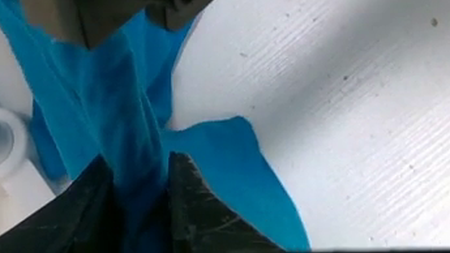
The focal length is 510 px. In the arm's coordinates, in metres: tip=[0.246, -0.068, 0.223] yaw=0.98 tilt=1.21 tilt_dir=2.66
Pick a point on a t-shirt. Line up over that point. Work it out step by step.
T-shirt: at (121, 97)
Where the gripper would land: (144, 159)
Gap right in the image ≈ 0.008 m (measured in the arm's xy plane; from this camera angle, the point appears left of the landing spot)
Gap up in the image ≈ 0.006 m
Image right, in the arm's axes = (cos(yaw), sin(yaw)) = (cos(0.98), sin(0.98)) = (0.557, 0.830)
Image up, in the arm's axes = (-sin(yaw), cos(yaw)) = (-0.830, 0.557)
Move = gap right × image right + gap up × image up = 0.008 × (0.557, 0.830) + 0.006 × (-0.830, 0.557) = (-0.001, 0.010) m
Target = tip + move = (0.246, -0.068) + (-0.001, 0.010) = (0.245, -0.058) m
Length of the move = √((-0.001)² + 0.010²) = 0.010 m
Lined up before the move (within 0.02 m)? 0.010 < 0.02, so yes
